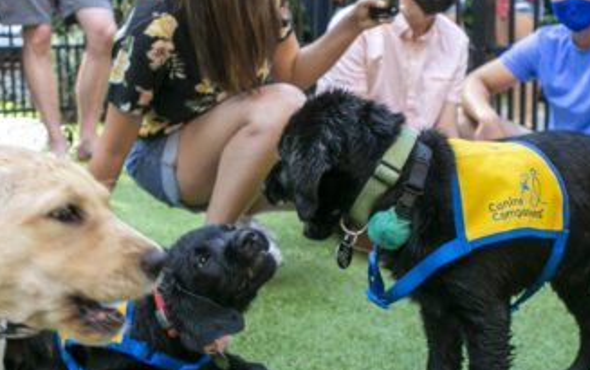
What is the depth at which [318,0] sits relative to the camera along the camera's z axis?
761cm

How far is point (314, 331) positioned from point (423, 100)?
1376 mm

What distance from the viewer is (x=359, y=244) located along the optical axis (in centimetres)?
304

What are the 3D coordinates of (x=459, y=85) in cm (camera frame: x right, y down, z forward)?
(79, -48, 439)

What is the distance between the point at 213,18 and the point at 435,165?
1.47 m

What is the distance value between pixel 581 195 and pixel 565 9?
150 centimetres

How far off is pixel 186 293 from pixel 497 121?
1.87 metres

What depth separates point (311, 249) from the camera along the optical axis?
15.2ft

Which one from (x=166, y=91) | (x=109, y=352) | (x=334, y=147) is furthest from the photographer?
(x=166, y=91)

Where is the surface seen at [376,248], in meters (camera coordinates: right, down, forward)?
(0.21, 0.17, 2.42)

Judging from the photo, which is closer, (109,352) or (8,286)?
(8,286)

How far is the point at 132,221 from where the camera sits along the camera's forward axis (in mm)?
5102

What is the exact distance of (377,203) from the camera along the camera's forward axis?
2337 millimetres

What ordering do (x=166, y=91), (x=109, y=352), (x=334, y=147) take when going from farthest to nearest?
(x=166, y=91)
(x=109, y=352)
(x=334, y=147)

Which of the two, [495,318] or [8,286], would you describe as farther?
[495,318]

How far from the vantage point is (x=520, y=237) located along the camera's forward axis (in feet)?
7.79

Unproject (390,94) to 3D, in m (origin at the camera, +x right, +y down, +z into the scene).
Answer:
(0.46, -0.43, 4.38)

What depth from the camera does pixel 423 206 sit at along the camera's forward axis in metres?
2.35

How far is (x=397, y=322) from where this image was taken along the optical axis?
3589 millimetres

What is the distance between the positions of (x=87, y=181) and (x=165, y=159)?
2197 millimetres

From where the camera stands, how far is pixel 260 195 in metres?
3.92

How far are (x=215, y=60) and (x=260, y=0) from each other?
0.29 metres
